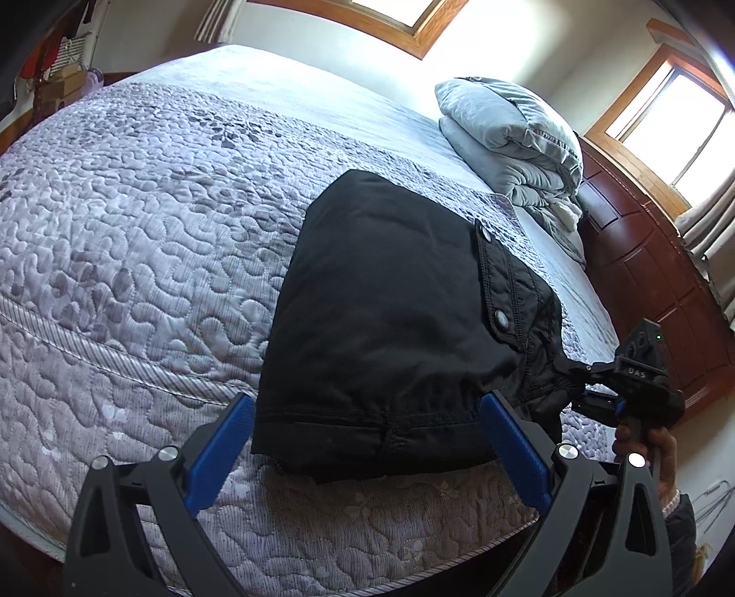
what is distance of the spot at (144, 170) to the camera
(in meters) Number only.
0.226
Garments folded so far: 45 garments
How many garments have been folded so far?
So far, 45 garments have been folded.
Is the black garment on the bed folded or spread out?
folded up
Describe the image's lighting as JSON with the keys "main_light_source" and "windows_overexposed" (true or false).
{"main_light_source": "daylight from windows", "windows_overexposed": true}
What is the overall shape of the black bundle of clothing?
roughly rectangular with rounded corners
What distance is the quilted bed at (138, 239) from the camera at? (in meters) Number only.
0.184
